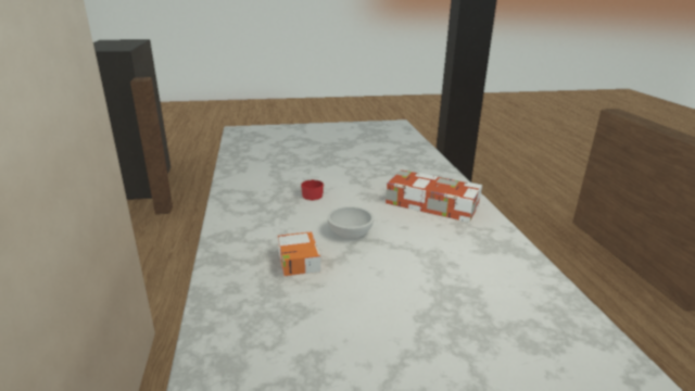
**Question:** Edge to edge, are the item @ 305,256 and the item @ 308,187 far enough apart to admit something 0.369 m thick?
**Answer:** no

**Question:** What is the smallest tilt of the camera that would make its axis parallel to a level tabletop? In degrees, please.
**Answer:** around 25°

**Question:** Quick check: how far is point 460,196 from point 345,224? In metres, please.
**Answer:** around 0.233 m

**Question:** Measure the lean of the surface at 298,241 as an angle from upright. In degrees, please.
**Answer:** around 90°

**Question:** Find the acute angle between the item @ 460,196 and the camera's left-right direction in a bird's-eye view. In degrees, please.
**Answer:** around 27°

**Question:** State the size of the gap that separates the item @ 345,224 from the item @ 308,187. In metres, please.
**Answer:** around 0.106 m

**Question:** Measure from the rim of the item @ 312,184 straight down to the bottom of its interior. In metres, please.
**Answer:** around 0.026 m

